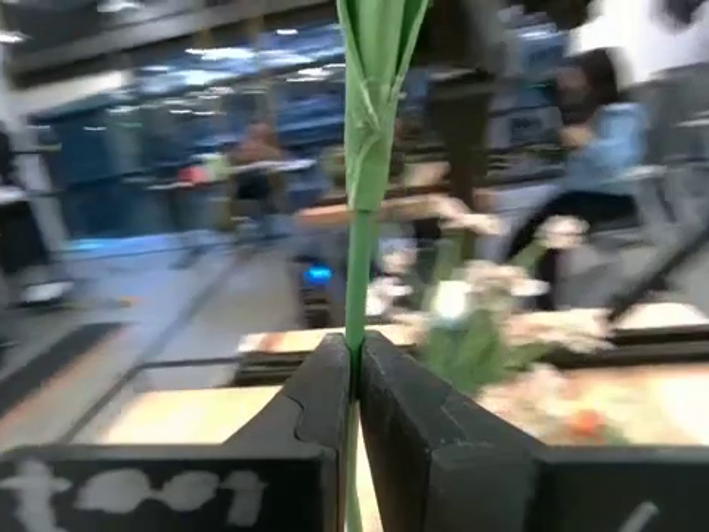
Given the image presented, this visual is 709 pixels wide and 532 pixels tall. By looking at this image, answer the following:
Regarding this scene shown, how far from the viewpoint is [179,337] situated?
114.39 inches

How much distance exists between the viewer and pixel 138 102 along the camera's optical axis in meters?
4.46

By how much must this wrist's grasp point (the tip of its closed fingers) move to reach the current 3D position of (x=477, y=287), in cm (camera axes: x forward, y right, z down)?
(31.7, 10.6, -0.1)

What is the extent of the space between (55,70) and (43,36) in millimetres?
322

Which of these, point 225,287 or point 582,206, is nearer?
point 582,206

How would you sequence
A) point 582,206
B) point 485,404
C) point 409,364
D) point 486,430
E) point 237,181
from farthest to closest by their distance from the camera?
1. point 237,181
2. point 582,206
3. point 485,404
4. point 409,364
5. point 486,430

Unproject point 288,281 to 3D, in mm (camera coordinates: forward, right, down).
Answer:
(3648, -511, 120)

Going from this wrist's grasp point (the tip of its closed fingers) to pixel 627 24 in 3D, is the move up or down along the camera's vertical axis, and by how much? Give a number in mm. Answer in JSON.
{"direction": "up", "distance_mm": 1826}

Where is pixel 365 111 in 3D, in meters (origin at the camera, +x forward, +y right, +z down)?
(0.091, 0.002, -0.029)

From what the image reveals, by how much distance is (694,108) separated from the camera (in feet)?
12.12

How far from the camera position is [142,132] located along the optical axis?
4.52m

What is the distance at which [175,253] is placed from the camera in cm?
481.8

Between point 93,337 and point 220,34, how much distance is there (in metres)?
2.99

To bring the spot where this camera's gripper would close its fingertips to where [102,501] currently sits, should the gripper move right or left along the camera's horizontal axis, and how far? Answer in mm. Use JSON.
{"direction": "left", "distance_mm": 19}

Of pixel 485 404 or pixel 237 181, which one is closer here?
pixel 485 404

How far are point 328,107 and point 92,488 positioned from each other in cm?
473.5

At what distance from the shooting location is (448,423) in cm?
6.6

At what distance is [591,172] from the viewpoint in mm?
2123

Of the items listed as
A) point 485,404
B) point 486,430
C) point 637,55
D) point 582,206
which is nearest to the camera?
point 486,430

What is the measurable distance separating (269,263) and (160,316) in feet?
3.67

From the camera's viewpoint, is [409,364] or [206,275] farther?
[206,275]

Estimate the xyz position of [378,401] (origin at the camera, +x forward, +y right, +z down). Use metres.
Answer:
(0.081, 0.004, 0.023)

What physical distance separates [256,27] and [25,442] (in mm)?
3852

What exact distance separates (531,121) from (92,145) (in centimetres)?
417.2

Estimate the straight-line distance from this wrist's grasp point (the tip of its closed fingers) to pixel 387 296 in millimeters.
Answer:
244

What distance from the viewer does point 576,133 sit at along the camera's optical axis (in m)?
2.02

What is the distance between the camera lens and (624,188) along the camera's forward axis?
6.967 ft
